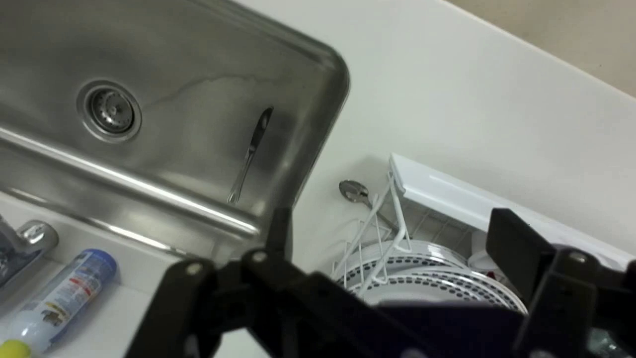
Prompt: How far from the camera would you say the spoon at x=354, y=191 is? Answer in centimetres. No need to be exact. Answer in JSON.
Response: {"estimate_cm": 52}

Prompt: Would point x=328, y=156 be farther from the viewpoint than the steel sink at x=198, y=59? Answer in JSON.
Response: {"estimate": false}

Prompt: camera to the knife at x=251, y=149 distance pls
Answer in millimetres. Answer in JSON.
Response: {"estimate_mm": 683}

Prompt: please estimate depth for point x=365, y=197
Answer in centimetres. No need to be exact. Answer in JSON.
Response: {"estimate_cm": 53}

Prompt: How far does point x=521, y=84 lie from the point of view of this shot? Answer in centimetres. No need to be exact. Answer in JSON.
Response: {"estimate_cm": 45}

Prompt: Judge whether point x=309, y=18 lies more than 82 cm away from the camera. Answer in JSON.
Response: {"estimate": false}

